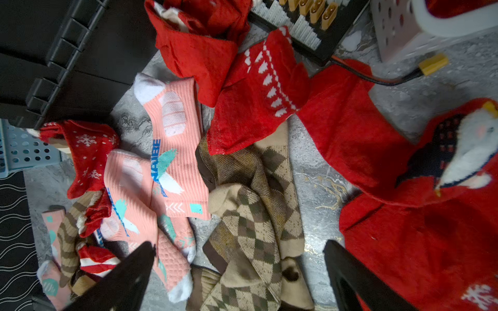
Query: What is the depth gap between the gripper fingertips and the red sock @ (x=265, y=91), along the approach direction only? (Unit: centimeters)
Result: 14.6 cm
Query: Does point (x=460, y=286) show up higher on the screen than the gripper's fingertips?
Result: no
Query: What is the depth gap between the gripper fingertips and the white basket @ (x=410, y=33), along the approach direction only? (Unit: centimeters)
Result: 7.7 cm
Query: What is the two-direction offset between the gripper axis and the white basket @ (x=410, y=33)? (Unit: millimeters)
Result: 112 mm to the right / 103 mm up
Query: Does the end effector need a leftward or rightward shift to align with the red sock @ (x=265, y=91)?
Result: right
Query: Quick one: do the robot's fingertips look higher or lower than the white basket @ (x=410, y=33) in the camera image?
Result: lower
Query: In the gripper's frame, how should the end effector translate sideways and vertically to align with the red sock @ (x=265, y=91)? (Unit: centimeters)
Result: 2.5 cm to the right / 5.8 cm up
